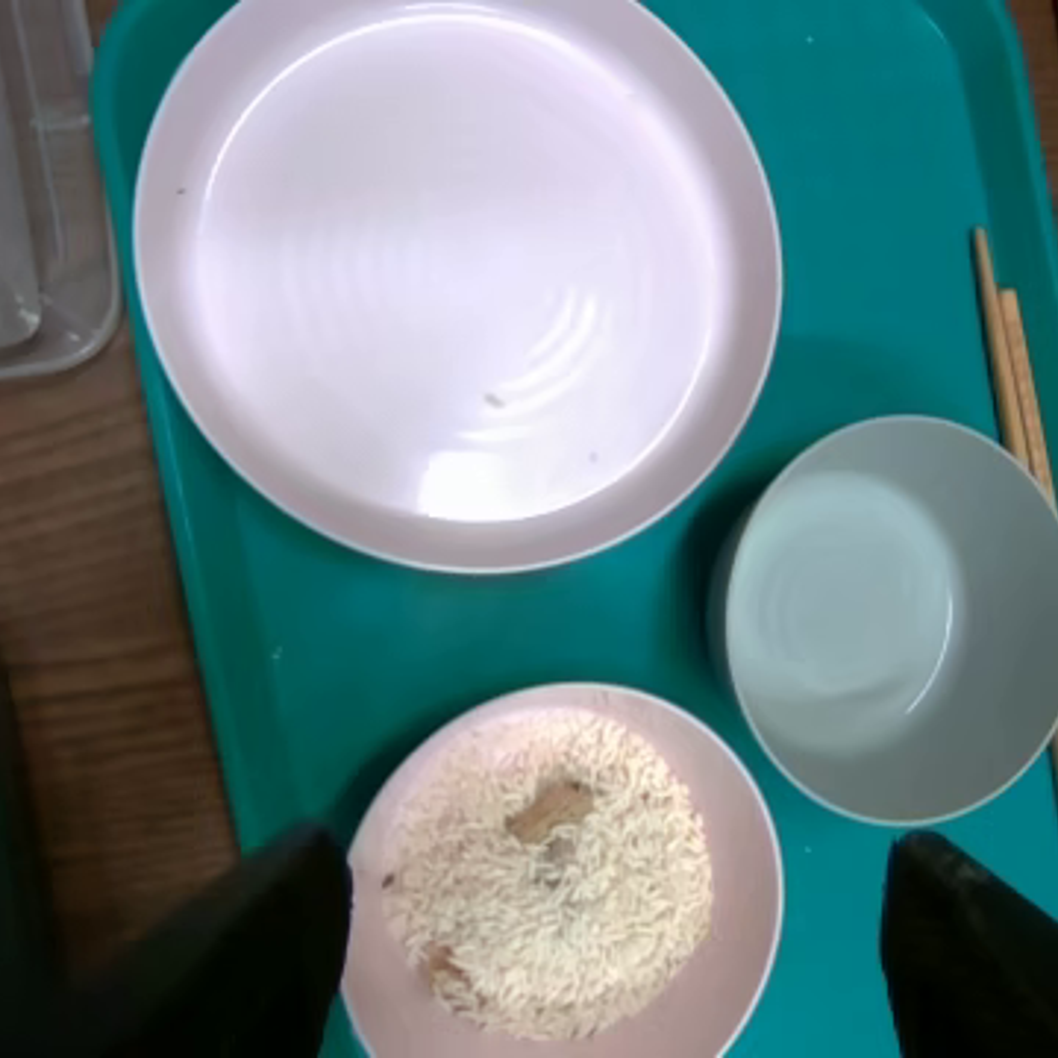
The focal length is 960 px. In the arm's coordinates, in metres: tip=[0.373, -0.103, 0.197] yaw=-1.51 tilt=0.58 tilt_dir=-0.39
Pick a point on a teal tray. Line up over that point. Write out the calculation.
Teal tray: at (354, 645)
Spot straight below the gripper: (435, 682)
Offset right in the image ~ -0.024 m
Offset up in the image ~ 0.012 m
Image right, in the arm's axes = (cos(yaw), sin(yaw)) = (cos(-1.51), sin(-1.51)) = (0.061, -0.998)
Image up, in the arm's axes = (-sin(yaw), cos(yaw)) = (0.998, 0.061)
Move = offset right * image right + offset up * image up = -0.024 * (0.061, -0.998) + 0.012 * (0.998, 0.061) = (0.011, 0.025) m
Goal = tip + move = (0.373, -0.103) + (0.011, 0.025) = (0.384, -0.078) m
Distance to move = sqrt(0.011**2 + 0.025**2) = 0.027 m
Lined up already (within 0.02 m)? 0.027 >= 0.02, so no
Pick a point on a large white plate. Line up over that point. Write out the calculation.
Large white plate: at (456, 239)
Spot straight below the gripper: (435, 682)
Offset right in the image ~ 0.003 m
Offset up in the image ~ 0.134 m
Image right, in the arm's axes = (cos(yaw), sin(yaw)) = (cos(-1.51), sin(-1.51)) = (0.061, -0.998)
Image up, in the arm's axes = (-sin(yaw), cos(yaw)) = (0.998, 0.061)
Move = offset right * image right + offset up * image up = 0.003 * (0.061, -0.998) + 0.134 * (0.998, 0.061) = (0.134, 0.005) m
Goal = tip + move = (0.373, -0.103) + (0.134, 0.005) = (0.507, -0.098) m
Distance to move = sqrt(0.134**2 + 0.005**2) = 0.134 m
Lined up already (within 0.02 m)? 0.134 >= 0.02, so no
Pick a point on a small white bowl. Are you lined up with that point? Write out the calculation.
Small white bowl: at (894, 615)
Spot straight below the gripper: (435, 682)
Offset right in the image ~ 0.154 m
Offset up in the image ~ 0.021 m
Image right, in the arm's axes = (cos(yaw), sin(yaw)) = (cos(-1.51), sin(-1.51)) = (0.061, -0.998)
Image up, in the arm's axes = (-sin(yaw), cos(yaw)) = (0.998, 0.061)
Move = offset right * image right + offset up * image up = 0.154 * (0.061, -0.998) + 0.021 * (0.998, 0.061) = (0.030, -0.152) m
Goal = tip + move = (0.373, -0.103) + (0.030, -0.152) = (0.403, -0.255) m
Distance to move = sqrt(0.030**2 + (-0.152)**2) = 0.155 m
Lined up (within 0.02 m)? 0.155 >= 0.02, so no
